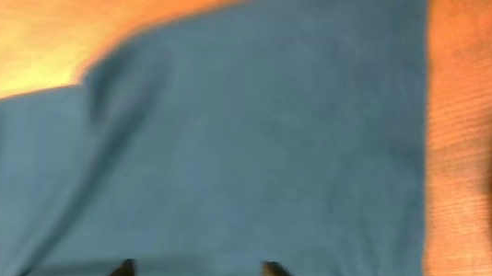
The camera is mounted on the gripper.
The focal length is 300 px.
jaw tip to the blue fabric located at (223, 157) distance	131 mm
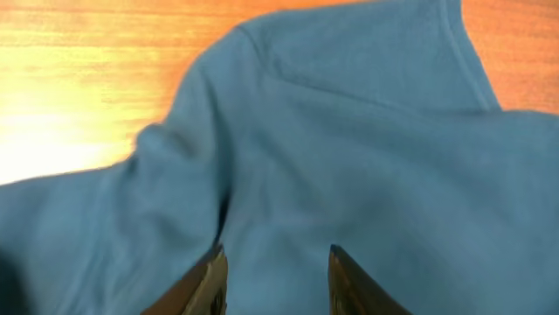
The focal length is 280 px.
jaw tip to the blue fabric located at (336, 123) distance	142 mm
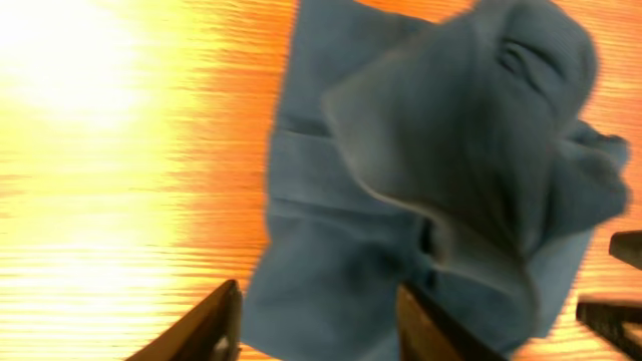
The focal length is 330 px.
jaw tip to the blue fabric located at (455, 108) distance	181 mm
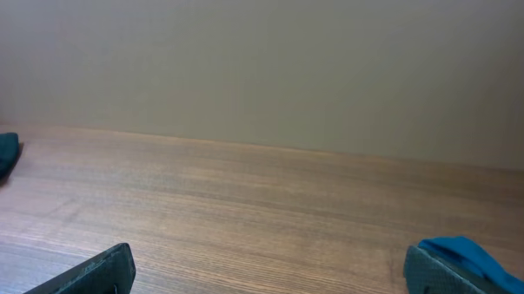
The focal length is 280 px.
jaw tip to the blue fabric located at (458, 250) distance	318 mm
